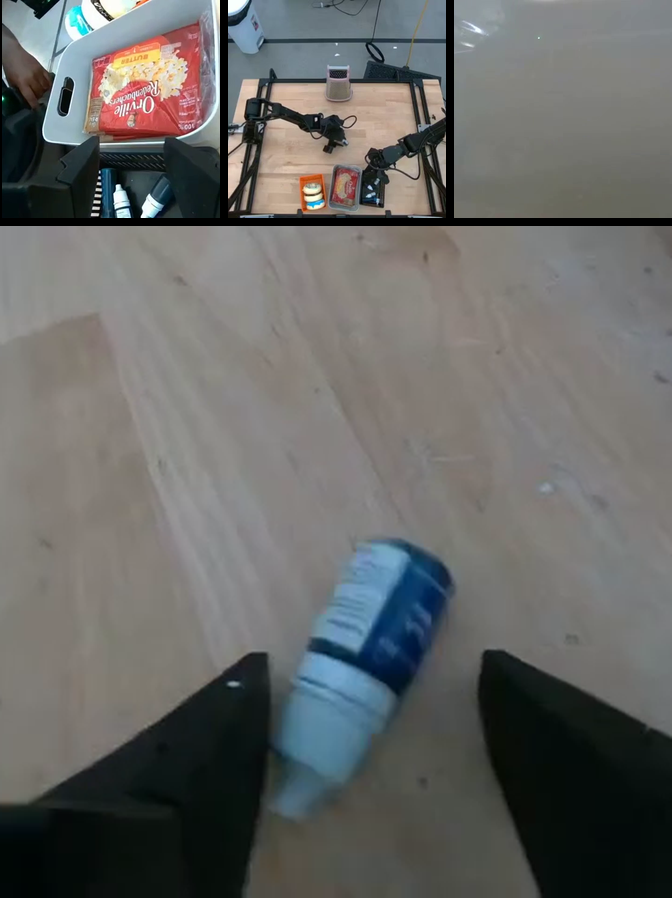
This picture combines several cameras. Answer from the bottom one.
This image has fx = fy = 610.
I need to point straight at the small blue-and-white bottle at (372, 632). How much left/right, how much up/down? (Unit: mm) Don't use digits.
Two millimetres left / seventeen millimetres up.
For this image, determine the depth of the small blue-and-white bottle at (372, 632). (Unit: mm) Don't use digits.
Eighty-six millimetres.
